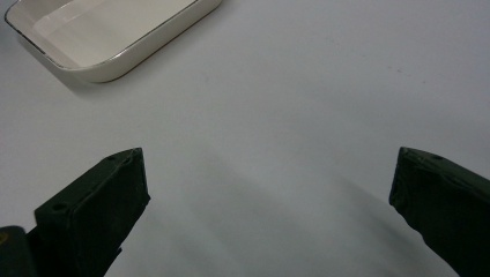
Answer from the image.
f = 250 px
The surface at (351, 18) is 0.0 cm above the table.
